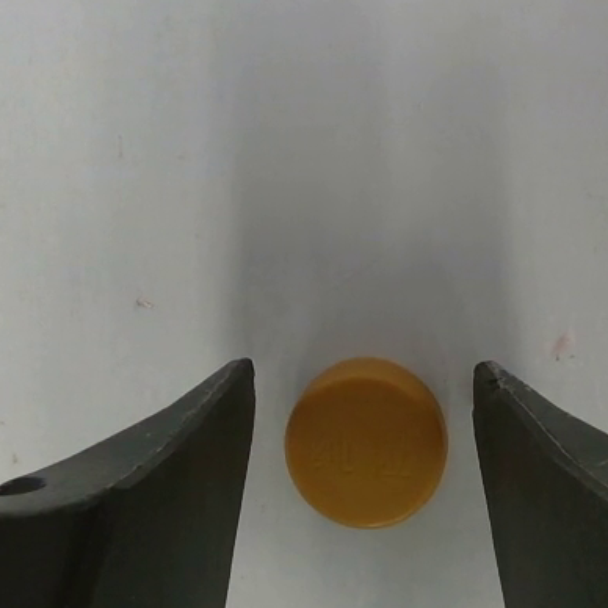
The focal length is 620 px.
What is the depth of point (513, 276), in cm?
15.1
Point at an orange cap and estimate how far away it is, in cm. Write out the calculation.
Pixel: (365, 441)
Edges: (330, 518), (404, 369)
Size in the image = √((404 - 330)² + (518 - 369)²) = 166 px
Physical size ≈ 3.9 cm
Distance from the camera = focal length × physical size / size in the image = 620 × 3.9 / 166 = 14.6 cm
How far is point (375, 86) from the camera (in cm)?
15.2
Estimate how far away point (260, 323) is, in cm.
15.8
